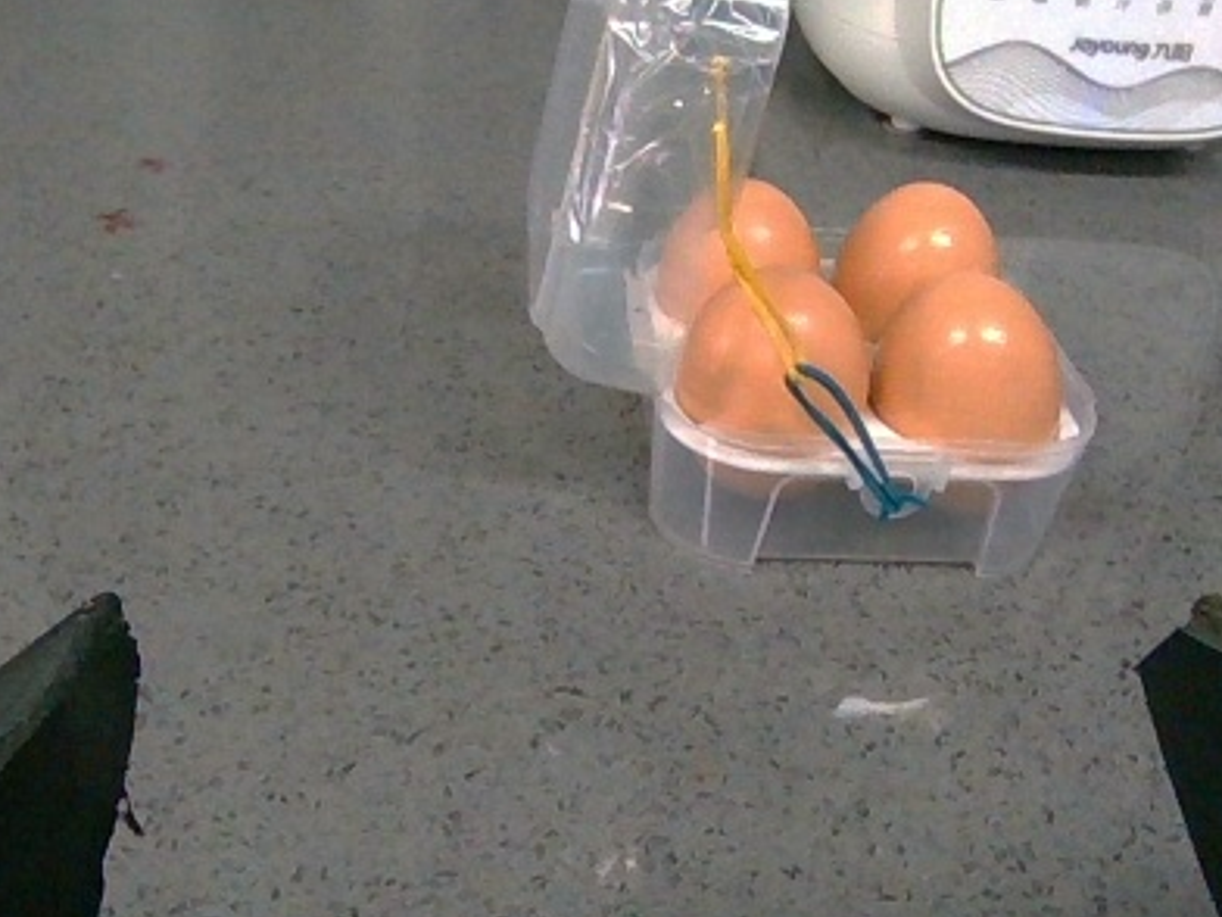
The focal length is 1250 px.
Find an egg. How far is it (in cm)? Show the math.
Pixel: (964, 363)
Endpoints: (874, 358), (1058, 358)
Size in pixels = 1058 − 874 = 184 px
True size ≈ 3.9 cm
Depth = focal length × true size / size in pixels = 1250 × 3.9 / 184 = 26.5 cm
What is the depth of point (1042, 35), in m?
0.453
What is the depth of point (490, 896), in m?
0.209
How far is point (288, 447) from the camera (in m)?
0.313
